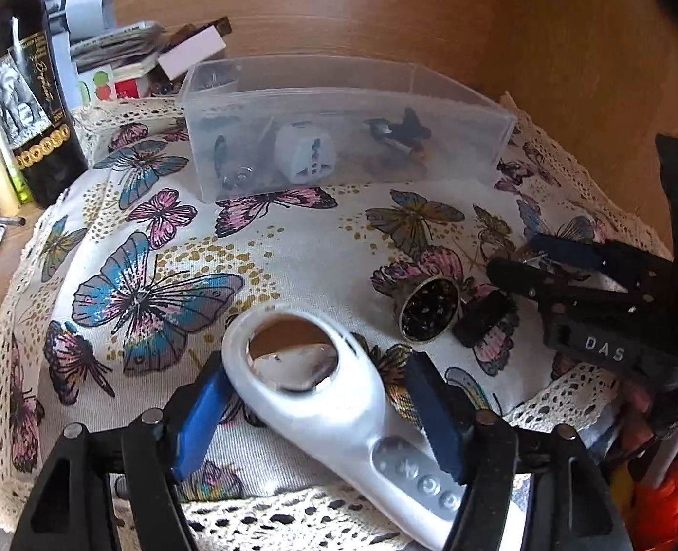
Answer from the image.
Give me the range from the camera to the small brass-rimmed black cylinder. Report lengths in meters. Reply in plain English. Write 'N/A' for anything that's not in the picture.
0.131 metres, roughly.
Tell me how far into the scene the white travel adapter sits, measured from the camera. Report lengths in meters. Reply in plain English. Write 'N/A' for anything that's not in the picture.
0.180 metres, roughly.
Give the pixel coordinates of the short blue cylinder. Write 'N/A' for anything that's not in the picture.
N/A
